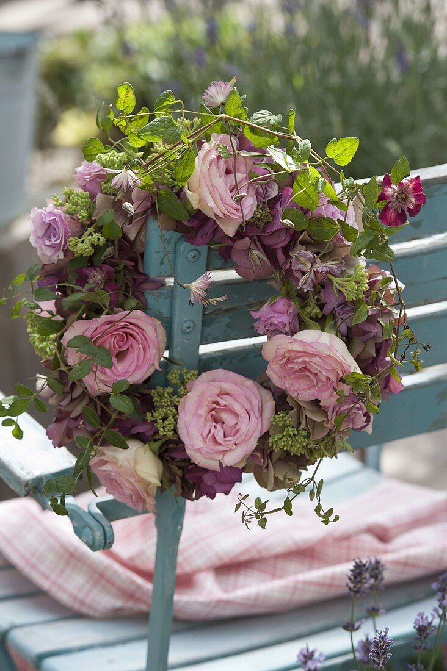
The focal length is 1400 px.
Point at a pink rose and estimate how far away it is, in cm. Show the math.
Location: (222, 185)
Edge pixels: (212, 134), (233, 235)
Apparent size = √((233 - 212)² + (235 - 134)²) = 103 px
Physical size ≈ 7.9 cm
Distance = focal length · physical size / apparent size = 1400 · 7.9 / 103 = 107.4 cm
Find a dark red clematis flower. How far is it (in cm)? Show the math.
Location: (400, 200)
Edge pixels: (384, 224), (418, 175)
Apparent size = √((418 - 384)² + (224 - 175)²) = 60 px
Physical size ≈ 4.6 cm
Distance = focal length · physical size / apparent size = 1400 · 4.6 / 60 = 107.3 cm
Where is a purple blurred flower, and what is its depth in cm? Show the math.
Location: (52, 232)
Edge pixels: (51, 262), (52, 203)
Apparent size = √((52 - 51)² + (262 - 203)²) = 59 px
Physical size ≈ 4.7 cm
Distance = focal length · physical size / apparent size = 1400 · 4.7 / 59 = 111.5 cm
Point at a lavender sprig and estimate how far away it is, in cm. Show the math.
Location: (359, 579)
Edge pixels: (358, 596), (361, 559)
Apparent size = √((361 - 358)² + (596 - 559)²) = 37 px
Physical size ≈ 3.3 cm
Distance = focal length · physical size / apparent size = 1400 · 3.3 / 37 = 124.9 cm
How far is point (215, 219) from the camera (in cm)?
107.8
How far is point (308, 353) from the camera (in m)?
1.081
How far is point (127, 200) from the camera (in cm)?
110.5
